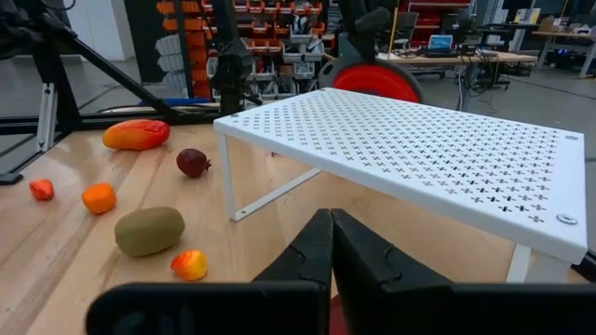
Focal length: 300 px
(1) In which lateral direction, left or right, does the white perforated metal stand at x=489, y=170 sit relative to the gripper? Tell me briefly.
Solution: right
(2) How far does the TCP still need to travel forward to reach the level of the white perforated metal stand at x=489, y=170? Tell me briefly.
Solution: 11.5 cm along the approach axis.
